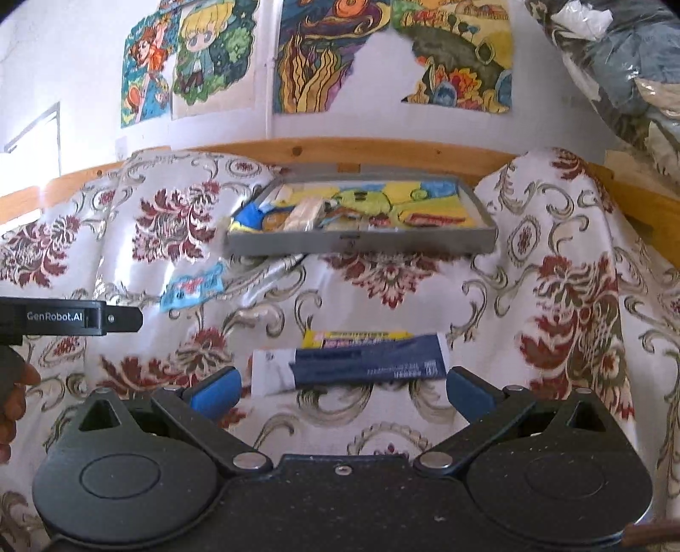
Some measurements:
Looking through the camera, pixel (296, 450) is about 197 millimeters away.
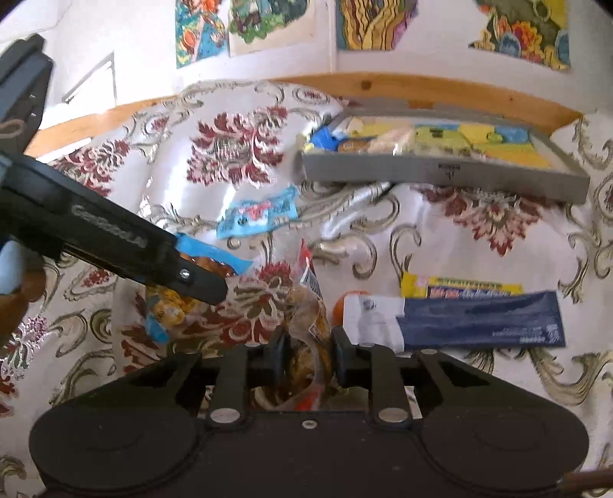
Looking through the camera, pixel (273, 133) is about 386 millimeters away.
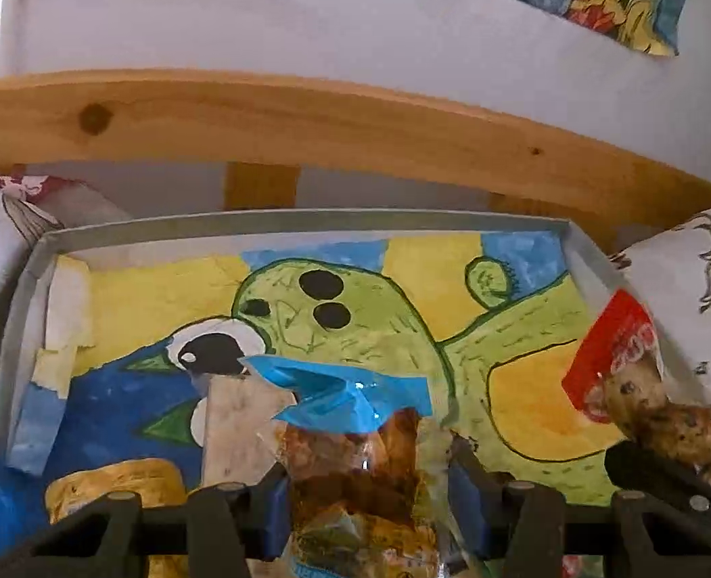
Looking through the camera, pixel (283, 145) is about 295 millimeters away.
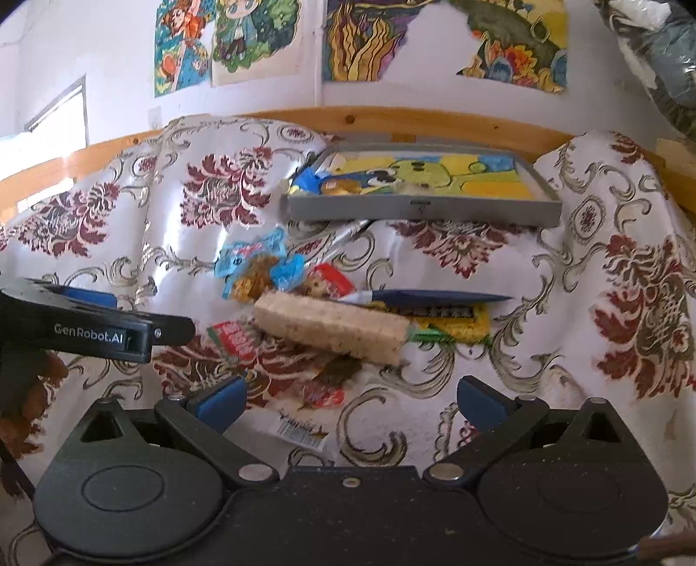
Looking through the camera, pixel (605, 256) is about 246 millimeters away.
